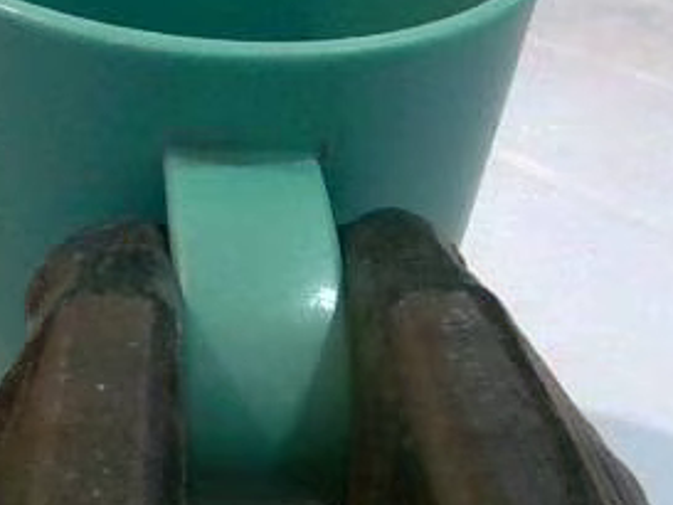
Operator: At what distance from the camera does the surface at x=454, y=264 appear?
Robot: roughly 8.9 cm
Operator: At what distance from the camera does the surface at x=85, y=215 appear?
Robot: roughly 10.1 cm
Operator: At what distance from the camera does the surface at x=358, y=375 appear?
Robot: roughly 7.9 cm
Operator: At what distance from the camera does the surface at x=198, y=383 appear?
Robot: roughly 7.9 cm
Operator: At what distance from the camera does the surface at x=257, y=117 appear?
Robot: roughly 9.2 cm
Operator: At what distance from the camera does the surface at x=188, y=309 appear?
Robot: roughly 8.1 cm
